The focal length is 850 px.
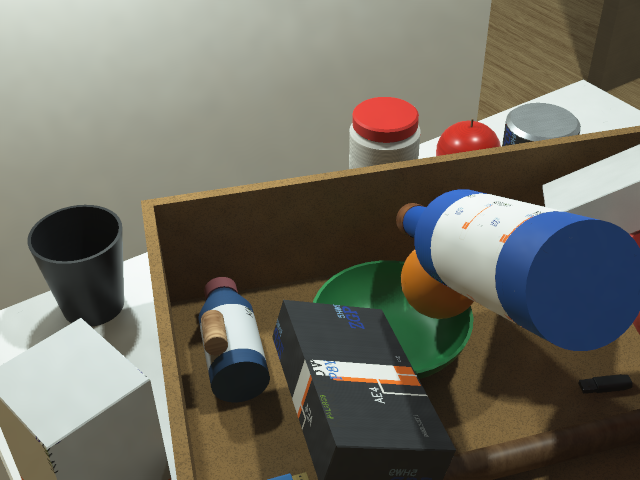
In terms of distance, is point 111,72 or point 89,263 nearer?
point 89,263

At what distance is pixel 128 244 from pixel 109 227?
1.087 feet

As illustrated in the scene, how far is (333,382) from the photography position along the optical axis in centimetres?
59.8

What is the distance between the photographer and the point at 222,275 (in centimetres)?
80.5

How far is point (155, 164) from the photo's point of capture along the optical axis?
42.12 inches

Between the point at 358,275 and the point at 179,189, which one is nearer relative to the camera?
the point at 358,275

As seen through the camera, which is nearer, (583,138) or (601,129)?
(583,138)

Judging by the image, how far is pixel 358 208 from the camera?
793 mm

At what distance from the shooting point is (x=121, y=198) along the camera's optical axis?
3.507 feet

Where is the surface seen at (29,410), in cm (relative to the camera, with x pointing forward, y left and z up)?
(47.8, 16.4, -9.6)

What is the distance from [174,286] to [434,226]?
29.3 centimetres

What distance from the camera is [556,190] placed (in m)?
0.735

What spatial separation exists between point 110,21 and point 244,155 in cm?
27.8

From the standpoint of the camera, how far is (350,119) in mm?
1218

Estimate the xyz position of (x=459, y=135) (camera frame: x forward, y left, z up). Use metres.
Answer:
(0.920, -0.151, 0.113)

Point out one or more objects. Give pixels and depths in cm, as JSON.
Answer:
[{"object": "cup", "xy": [86, 278], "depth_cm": 74.3}, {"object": "cylinder", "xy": [214, 332], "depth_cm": 68.3}]

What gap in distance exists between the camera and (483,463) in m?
0.638

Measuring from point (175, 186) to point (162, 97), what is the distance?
133mm
